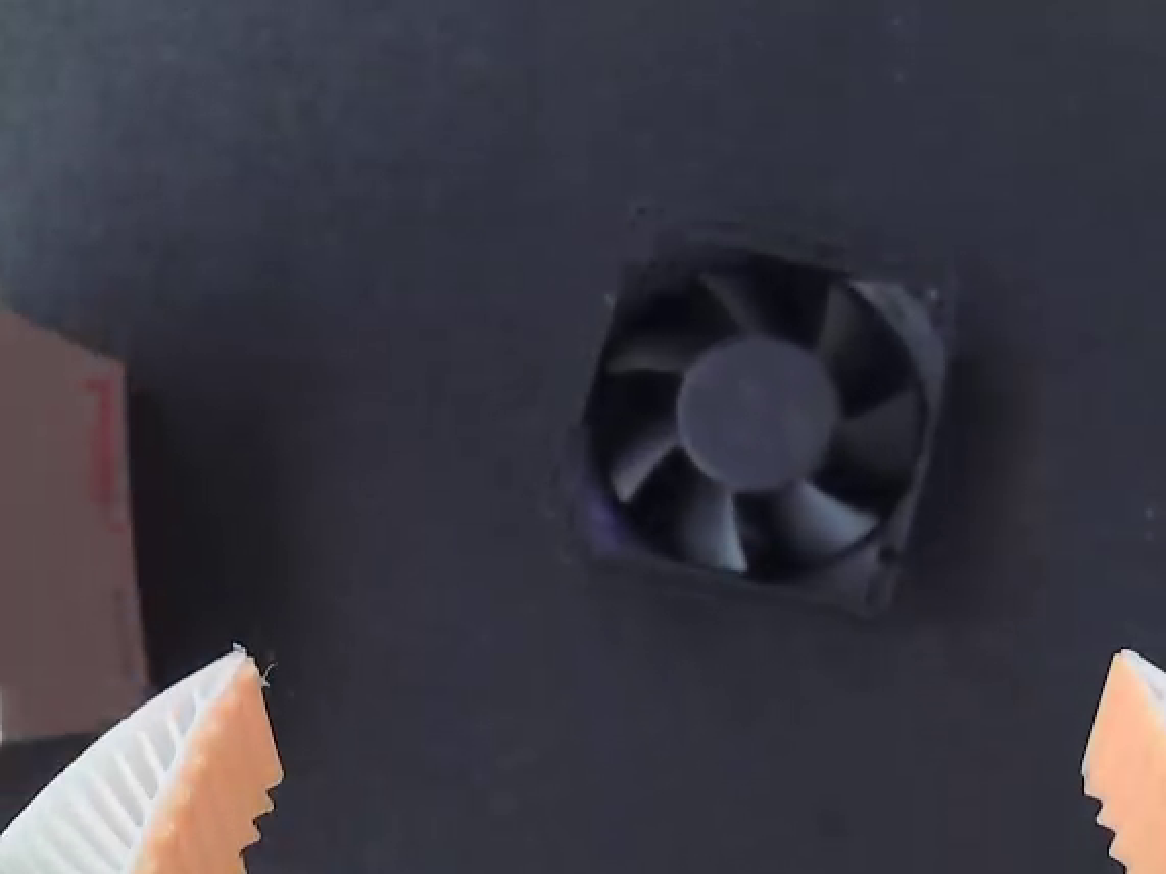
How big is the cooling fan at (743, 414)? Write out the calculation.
Real span ≈ 9.1 cm
Endpoints: (594, 382), (927, 455)
Apparent span = √((927 − 594)² + (455 − 382)²) = 341 px
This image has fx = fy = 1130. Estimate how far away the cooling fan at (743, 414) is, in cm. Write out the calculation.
Distance = focal length × real span ÷ apparent span = 1130 × 9.1 ÷ 341 = 30.2 cm
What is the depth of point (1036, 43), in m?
0.342
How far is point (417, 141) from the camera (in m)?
0.354
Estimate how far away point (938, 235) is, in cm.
33.4
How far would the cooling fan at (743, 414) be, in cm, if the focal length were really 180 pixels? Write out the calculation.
Distance = focal length × real span ÷ apparent span = 180 × 9.1 ÷ 341 = 4.8 cm
